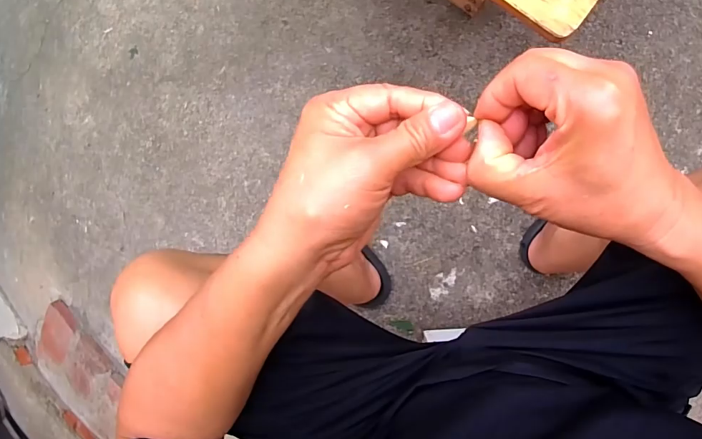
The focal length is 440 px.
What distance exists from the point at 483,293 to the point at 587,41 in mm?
518

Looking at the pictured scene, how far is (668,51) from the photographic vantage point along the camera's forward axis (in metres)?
0.640

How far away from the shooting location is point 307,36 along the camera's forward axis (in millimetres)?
791

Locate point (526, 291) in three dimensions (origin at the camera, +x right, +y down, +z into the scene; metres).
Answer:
(0.319, 0.140, 0.765)

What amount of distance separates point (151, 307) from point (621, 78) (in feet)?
1.244

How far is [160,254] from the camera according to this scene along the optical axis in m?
0.384

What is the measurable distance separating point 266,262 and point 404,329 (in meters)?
0.621

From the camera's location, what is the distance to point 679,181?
0.650 ft

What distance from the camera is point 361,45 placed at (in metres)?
0.771

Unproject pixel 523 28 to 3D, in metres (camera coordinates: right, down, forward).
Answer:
(0.301, -0.344, 0.696)

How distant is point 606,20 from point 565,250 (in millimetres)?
457

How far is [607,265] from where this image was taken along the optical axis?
450 mm

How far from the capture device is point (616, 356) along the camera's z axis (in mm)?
385

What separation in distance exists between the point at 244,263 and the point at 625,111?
222 mm

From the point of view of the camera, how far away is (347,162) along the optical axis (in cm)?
23.0

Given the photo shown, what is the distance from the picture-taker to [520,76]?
0.198m

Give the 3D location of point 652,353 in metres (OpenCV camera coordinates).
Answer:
(0.299, 0.153, 0.364)

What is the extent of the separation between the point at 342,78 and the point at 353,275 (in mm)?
355
